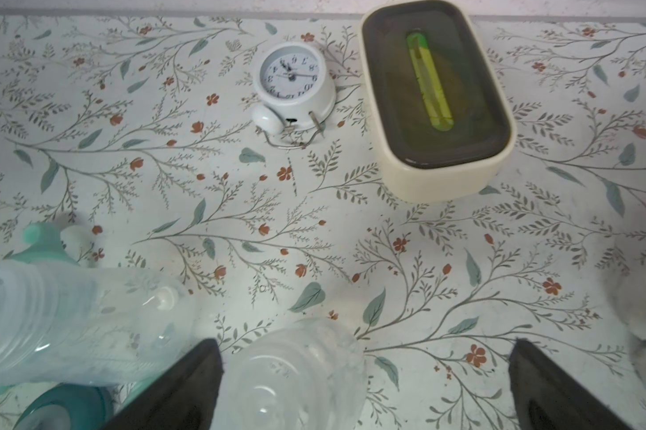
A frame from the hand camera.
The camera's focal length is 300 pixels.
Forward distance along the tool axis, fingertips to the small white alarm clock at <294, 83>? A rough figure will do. 0.28 metres
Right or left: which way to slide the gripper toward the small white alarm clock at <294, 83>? Left
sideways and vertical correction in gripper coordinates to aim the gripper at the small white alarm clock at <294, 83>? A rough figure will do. 0.08 metres to the left; 0.04 metres up
